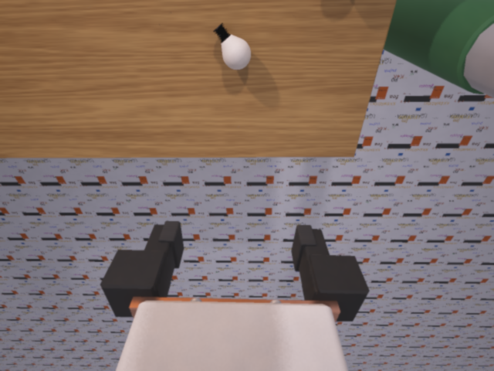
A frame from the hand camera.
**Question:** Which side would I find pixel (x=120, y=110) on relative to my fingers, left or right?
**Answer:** left

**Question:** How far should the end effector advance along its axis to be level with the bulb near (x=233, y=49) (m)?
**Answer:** roughly 0.196m

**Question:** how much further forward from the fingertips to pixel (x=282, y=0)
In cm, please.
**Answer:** roughly 22.3cm

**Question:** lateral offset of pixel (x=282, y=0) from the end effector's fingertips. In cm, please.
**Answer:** 4.2cm to the right

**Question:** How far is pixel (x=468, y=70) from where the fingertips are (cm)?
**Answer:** roughly 31.8cm

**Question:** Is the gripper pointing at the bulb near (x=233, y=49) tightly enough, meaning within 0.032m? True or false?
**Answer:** false

